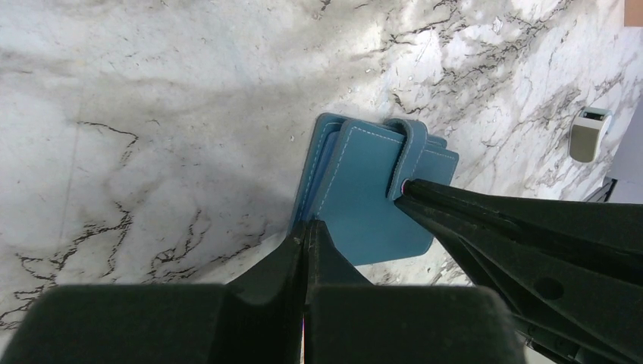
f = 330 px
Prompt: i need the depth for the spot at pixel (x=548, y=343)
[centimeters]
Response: Roughly 13.9 centimeters

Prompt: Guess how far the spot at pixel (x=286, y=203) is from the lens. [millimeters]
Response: Roughly 150 millimeters

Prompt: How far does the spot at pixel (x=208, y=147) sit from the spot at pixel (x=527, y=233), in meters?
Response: Roughly 0.132 meters

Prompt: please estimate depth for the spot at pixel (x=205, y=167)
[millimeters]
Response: Roughly 119 millimeters

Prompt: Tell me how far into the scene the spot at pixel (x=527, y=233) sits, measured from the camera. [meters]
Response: Roughly 0.136 meters

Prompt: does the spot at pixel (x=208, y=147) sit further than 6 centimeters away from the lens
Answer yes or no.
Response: Yes

